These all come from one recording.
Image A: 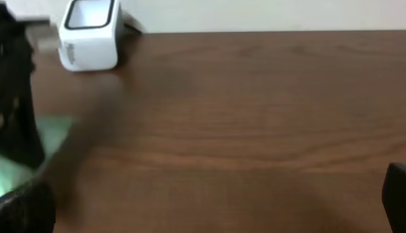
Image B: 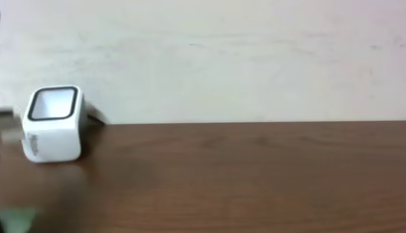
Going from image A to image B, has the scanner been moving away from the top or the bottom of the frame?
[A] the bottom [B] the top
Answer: [B] the top
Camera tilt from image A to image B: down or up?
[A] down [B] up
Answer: [B] up
